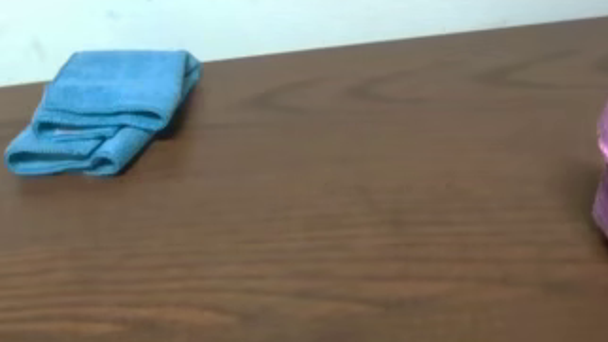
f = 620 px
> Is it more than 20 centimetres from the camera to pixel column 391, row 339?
yes
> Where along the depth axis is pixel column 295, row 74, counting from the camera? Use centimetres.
approx. 58.0 centimetres
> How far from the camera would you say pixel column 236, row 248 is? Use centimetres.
approx. 37.5 centimetres
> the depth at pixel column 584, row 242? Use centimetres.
approx. 35.2 centimetres
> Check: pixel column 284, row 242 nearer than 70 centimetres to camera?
yes
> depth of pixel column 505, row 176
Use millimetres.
approx. 412 millimetres
